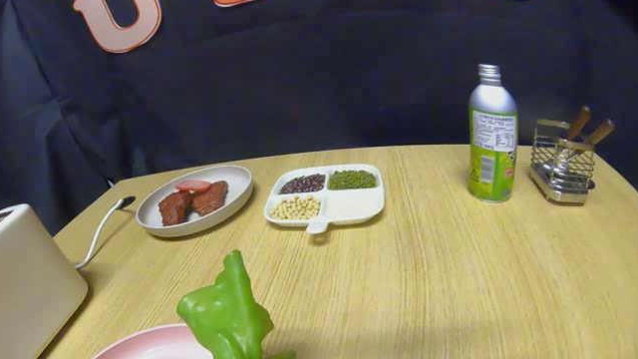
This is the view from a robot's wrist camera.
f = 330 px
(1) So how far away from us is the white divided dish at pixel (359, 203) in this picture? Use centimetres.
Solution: roughly 41.5 cm
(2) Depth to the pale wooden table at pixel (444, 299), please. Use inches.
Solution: roughly 10.3 in
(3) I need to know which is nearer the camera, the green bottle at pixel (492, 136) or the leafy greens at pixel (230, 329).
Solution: the leafy greens
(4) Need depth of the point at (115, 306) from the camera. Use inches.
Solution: roughly 12.0 in
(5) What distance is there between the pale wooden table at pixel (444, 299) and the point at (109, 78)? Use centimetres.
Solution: roughly 100.2 cm
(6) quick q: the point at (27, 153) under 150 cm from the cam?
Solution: yes
